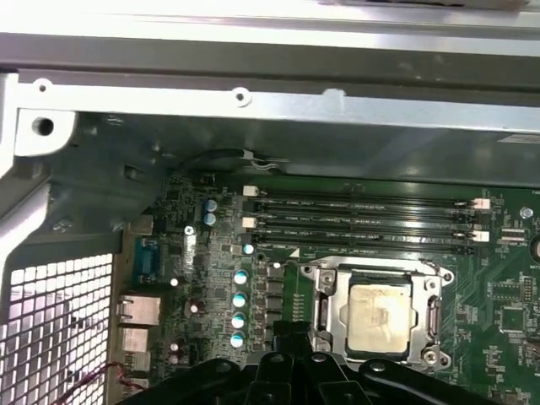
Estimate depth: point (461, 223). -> around 21.9cm
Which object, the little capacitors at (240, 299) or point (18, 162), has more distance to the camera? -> the little capacitors at (240, 299)
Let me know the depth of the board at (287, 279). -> around 22.5cm
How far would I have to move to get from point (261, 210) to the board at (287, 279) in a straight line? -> around 5.0cm
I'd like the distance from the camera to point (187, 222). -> around 23.0cm
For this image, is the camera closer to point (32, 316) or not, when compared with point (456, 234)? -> yes
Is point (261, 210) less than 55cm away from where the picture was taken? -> yes
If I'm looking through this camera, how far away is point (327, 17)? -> around 26.1cm
